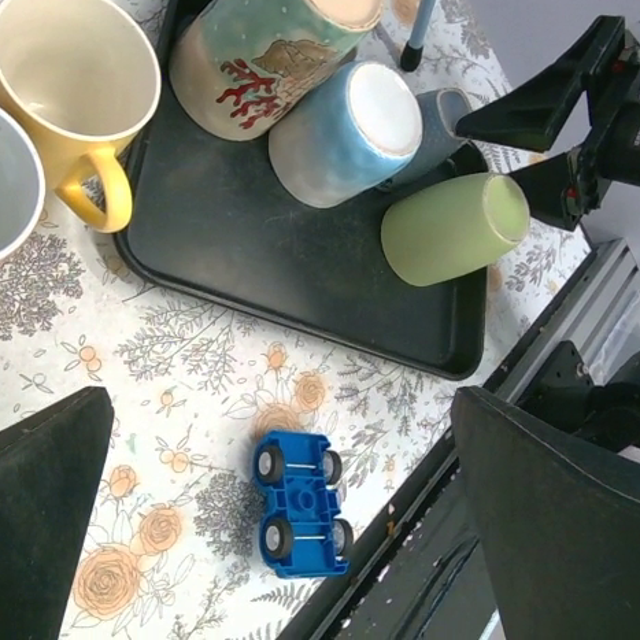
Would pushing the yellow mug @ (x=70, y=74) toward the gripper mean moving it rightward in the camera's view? yes
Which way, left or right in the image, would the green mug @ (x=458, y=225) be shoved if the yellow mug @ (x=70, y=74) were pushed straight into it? right
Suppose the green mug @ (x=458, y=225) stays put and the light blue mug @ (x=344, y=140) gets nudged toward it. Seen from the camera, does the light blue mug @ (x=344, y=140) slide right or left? right
